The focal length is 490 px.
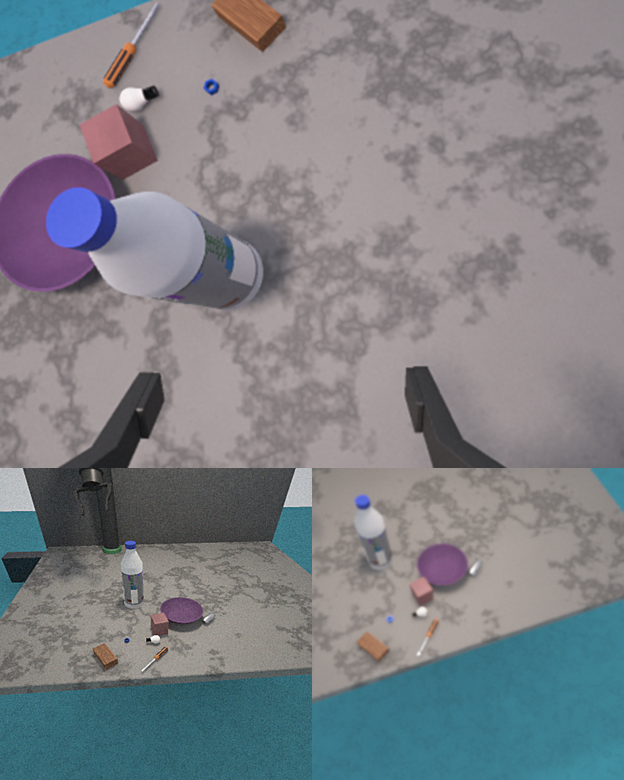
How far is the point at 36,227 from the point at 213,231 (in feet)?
0.819

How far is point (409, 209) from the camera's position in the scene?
1.345ft

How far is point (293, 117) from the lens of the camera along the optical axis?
1.477ft

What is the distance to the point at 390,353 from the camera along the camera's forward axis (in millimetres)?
388

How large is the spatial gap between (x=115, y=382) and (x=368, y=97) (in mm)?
340

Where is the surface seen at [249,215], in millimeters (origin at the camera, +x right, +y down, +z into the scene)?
(-57, -16, 439)

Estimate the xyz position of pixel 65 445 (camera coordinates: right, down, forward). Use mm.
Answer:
(-216, 185, 428)

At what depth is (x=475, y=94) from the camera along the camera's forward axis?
41.9cm

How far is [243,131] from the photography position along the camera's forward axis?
45.8 cm

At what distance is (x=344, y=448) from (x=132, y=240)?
23.7 cm

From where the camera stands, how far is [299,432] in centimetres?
39.0

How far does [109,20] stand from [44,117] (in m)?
0.124

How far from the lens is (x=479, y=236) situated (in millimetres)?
393

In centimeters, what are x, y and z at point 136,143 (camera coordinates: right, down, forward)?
(-15.8, -8.2, 43.9)

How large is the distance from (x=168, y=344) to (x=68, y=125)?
10.03 inches

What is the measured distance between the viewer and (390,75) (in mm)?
439

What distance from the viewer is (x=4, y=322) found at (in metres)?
0.467
